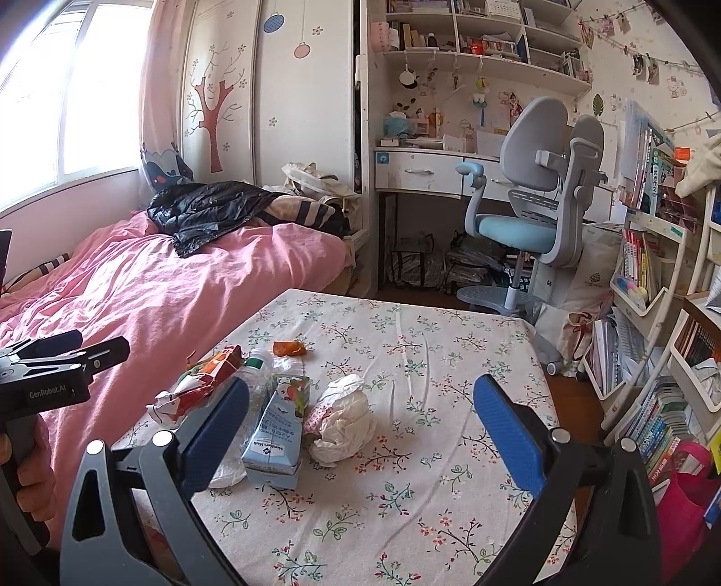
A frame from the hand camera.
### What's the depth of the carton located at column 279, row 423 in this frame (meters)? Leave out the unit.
0.233

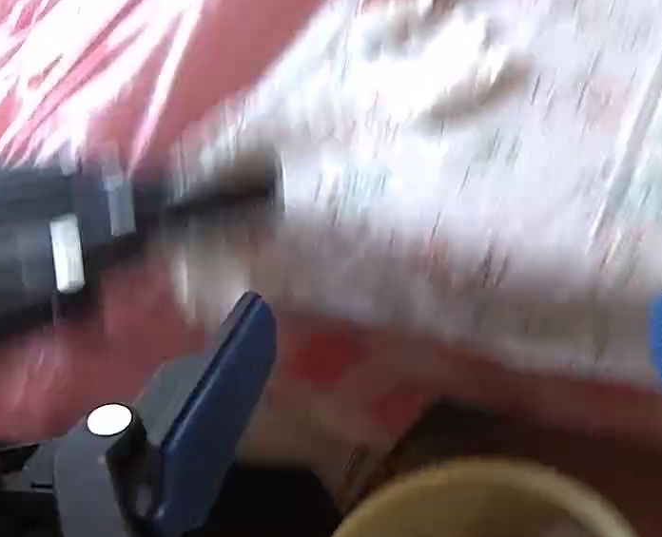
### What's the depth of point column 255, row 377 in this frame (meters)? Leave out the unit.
0.113

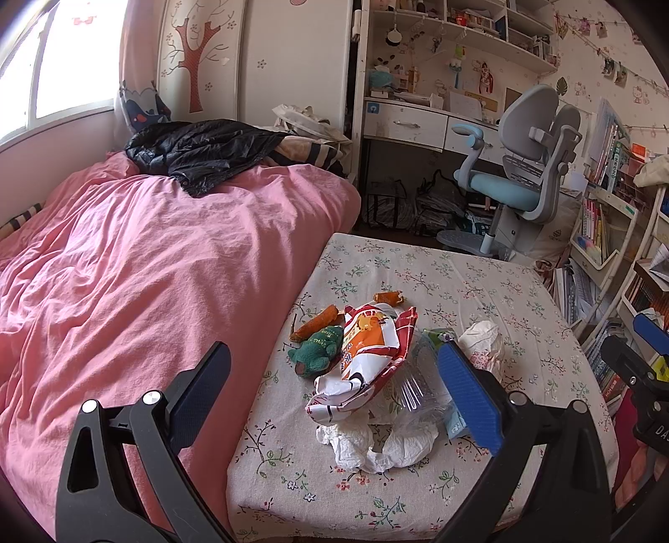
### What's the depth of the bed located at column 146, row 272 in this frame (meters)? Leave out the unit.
0.282

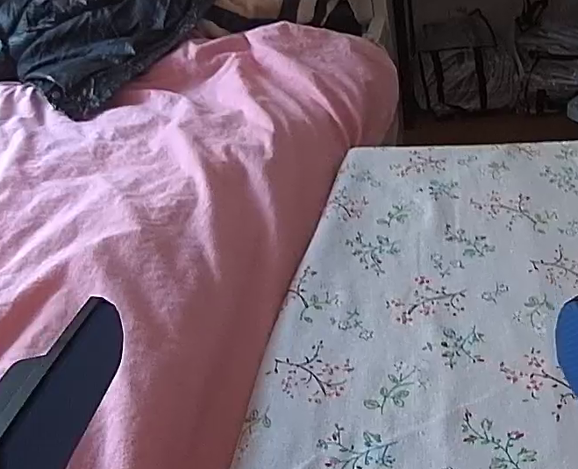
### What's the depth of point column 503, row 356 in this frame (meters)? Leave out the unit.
0.336

